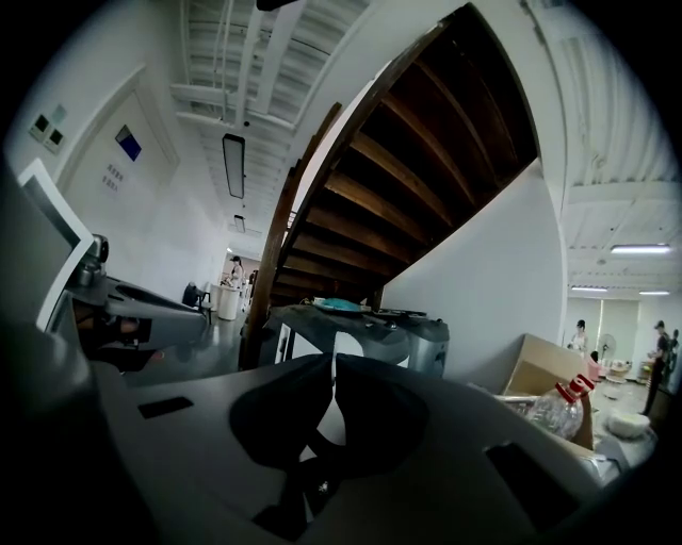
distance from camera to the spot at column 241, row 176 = 1.51 m
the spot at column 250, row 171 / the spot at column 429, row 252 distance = 2.48 m
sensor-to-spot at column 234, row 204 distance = 2.91 m
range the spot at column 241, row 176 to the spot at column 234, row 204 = 1.80 m
